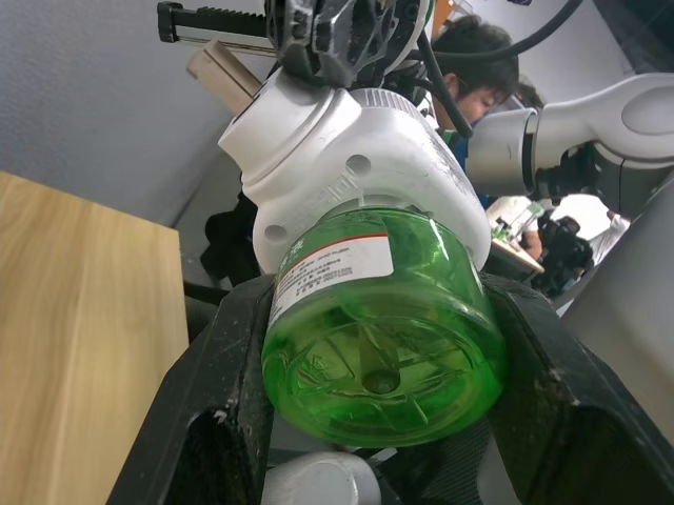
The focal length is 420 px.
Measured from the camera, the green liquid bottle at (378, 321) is 2.6 inches away.
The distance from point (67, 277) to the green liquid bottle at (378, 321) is 16.1 inches.
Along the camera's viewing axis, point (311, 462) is 15.4 inches out.
